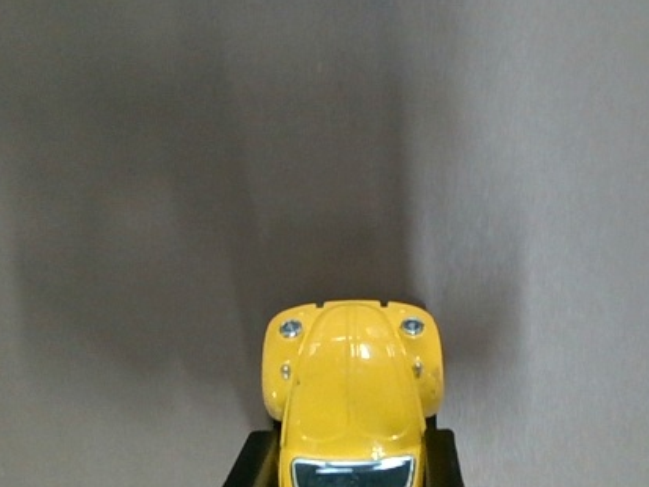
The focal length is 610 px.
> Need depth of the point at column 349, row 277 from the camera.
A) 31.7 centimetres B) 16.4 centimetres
B)
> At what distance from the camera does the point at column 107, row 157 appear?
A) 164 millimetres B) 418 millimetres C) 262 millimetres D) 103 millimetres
A)
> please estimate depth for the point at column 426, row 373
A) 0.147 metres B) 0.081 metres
A)
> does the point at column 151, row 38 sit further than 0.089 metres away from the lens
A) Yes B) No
A)
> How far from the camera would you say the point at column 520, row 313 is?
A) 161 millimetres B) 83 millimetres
A)
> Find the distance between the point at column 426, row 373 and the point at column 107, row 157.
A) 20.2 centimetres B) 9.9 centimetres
B)
